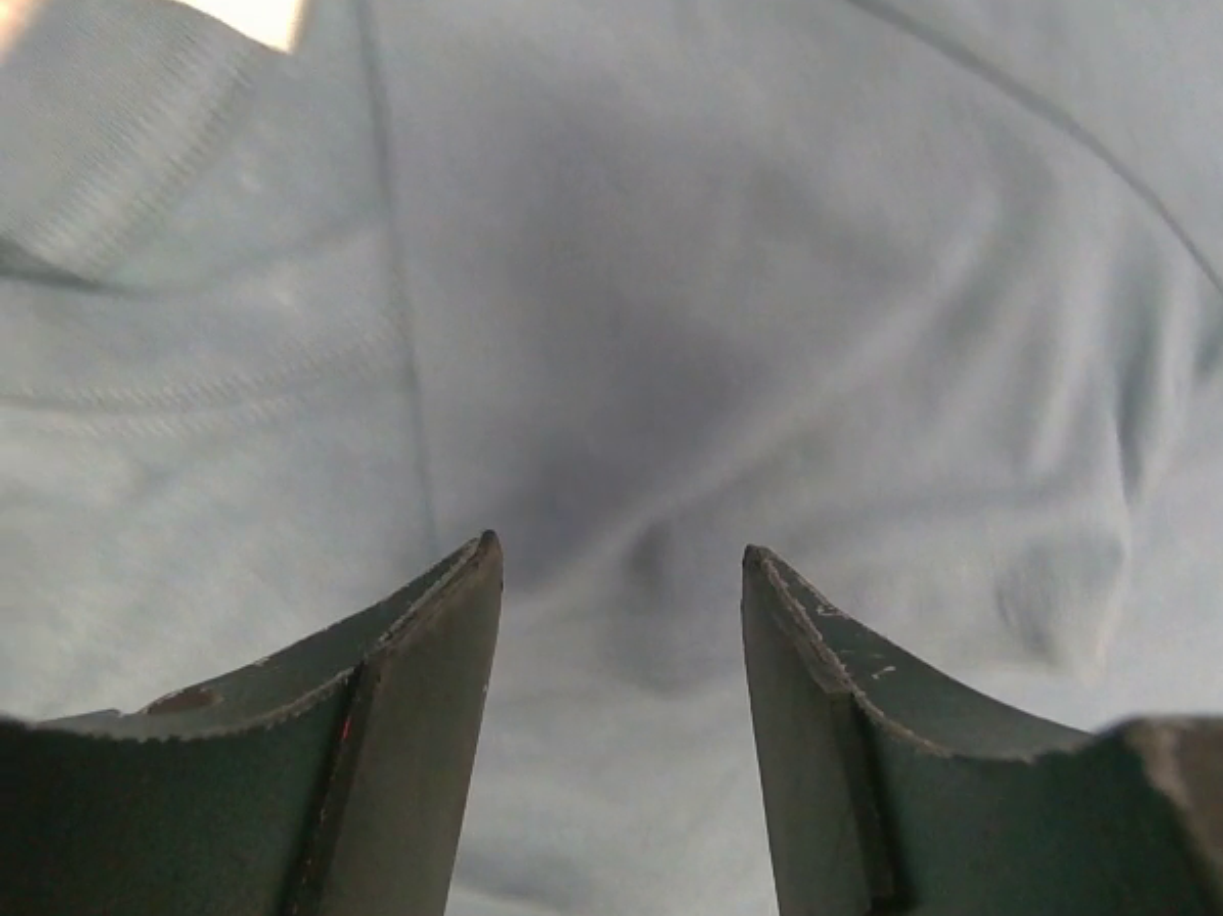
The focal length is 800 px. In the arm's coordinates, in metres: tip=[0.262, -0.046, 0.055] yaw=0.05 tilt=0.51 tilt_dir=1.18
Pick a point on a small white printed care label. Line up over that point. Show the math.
Small white printed care label: at (256, 1)
Spot straight below the gripper: (582, 458)
Error right in the picture ≈ -0.055 m
Error up in the picture ≈ 0.095 m
Picture right, in the arm's axes = (cos(yaw), sin(yaw)) = (cos(0.05), sin(0.05)) = (0.999, 0.050)
Picture up, in the arm's axes = (-sin(yaw), cos(yaw)) = (-0.050, 0.999)
Move = error right * picture right + error up * picture up = -0.055 * (0.999, 0.050) + 0.095 * (-0.050, 0.999) = (-0.060, 0.092) m
Goal = tip + move = (0.262, -0.046) + (-0.060, 0.092) = (0.202, 0.046) m
Distance to move = sqrt((-0.060)^2 + 0.092^2) = 0.110 m
Lined up already (within 0.02 m)? 0.110 >= 0.02, so no
